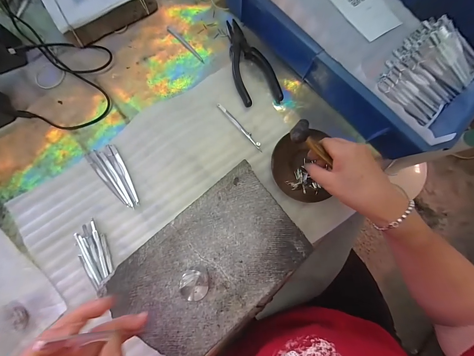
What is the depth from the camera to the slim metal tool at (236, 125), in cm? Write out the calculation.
Opposite edges: (217, 104), (260, 147)
Real size parallel to the image plane ≈ 10.1 cm
Size in the image = √((260 − 217)² + (147 − 104)²) = 61 px
Focal length ≈ 210 px
Distance from the camera = focal length × real size ÷ size in the image = 210 × 10.1 ÷ 61 = 34.8 cm
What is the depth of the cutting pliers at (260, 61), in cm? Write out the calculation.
Opposite edges: (226, 21), (278, 103)
Real size parallel to the image plane ≈ 16.6 cm
Size in the image = √((278 − 226)² + (103 − 21)²) = 97 px
Distance from the camera = focal length × real size ÷ size in the image = 210 × 16.6 ÷ 97 = 35.9 cm
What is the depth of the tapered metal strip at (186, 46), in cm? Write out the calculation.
Opposite edges: (167, 27), (204, 61)
Real size parallel to the image plane ≈ 8.7 cm
Size in the image = √((204 − 167)² + (61 − 27)²) = 50 px
Distance from the camera = focal length × real size ÷ size in the image = 210 × 8.7 ÷ 50 = 36.5 cm
